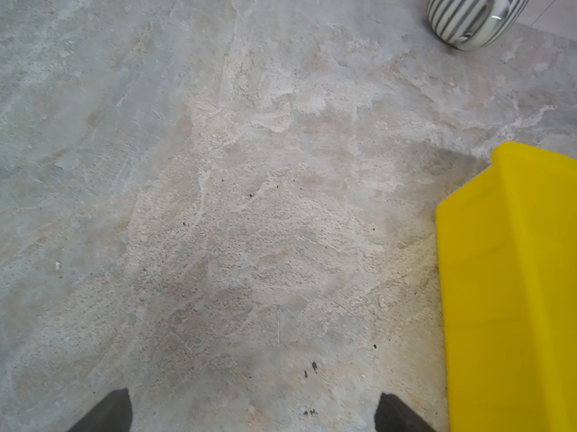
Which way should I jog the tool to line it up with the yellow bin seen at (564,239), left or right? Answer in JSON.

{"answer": "right"}

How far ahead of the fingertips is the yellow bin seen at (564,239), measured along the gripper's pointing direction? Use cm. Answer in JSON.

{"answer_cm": 17.2}

